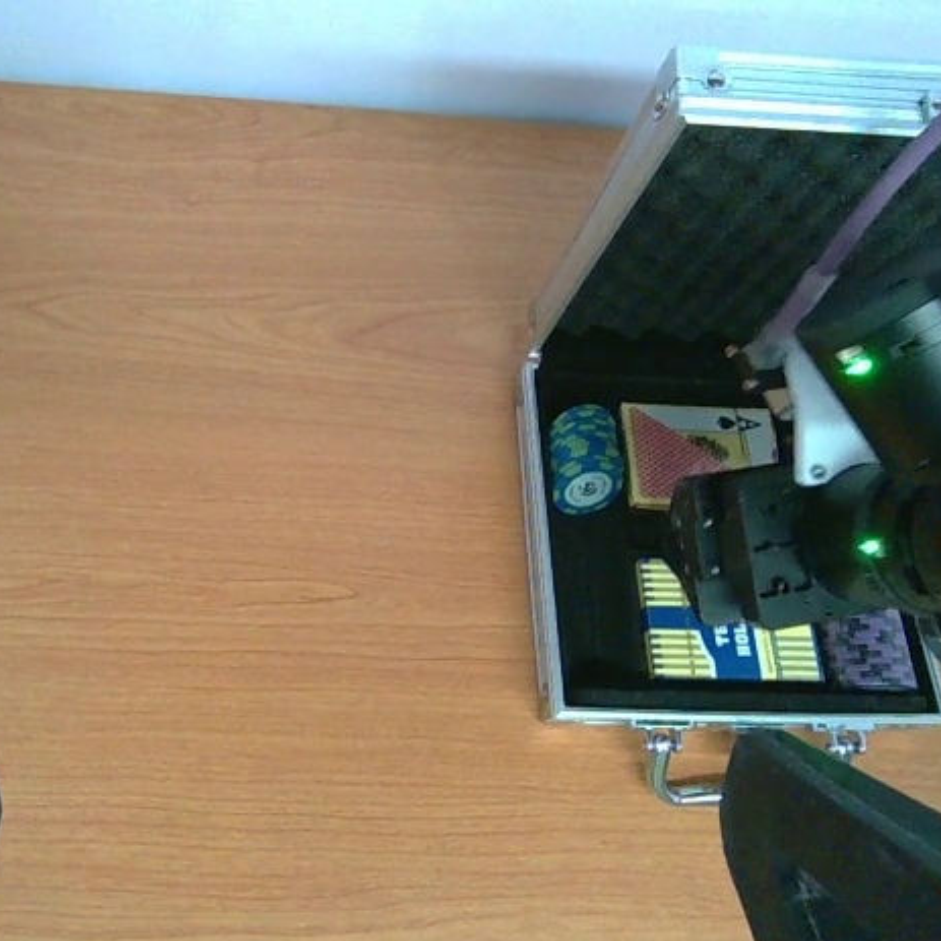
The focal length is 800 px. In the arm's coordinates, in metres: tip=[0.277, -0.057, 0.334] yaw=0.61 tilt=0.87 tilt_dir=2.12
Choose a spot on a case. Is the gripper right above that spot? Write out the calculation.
Case: pixel (748, 153)
Going straight down, the gripper lands at: (309, 842)
Error right in the image ~ 0.154 m
Error up in the image ~ 0.232 m
Image right, in the arm's axes = (cos(yaw), sin(yaw)) = (cos(0.61), sin(0.61)) = (0.820, 0.573)
Image up, in the arm's axes = (-sin(yaw), cos(yaw)) = (-0.573, 0.820)
Move = error right * image right + error up * image up = 0.154 * (0.820, 0.573) + 0.232 * (-0.573, 0.820) = (-0.007, 0.278) m
New position = tip + move = (0.277, -0.057) + (-0.007, 0.278) = (0.270, 0.221) m
Length of the move = sqrt((-0.007)**2 + 0.278**2) = 0.278 m
Lined up (within 0.02 m)? 0.278 >= 0.02, so no
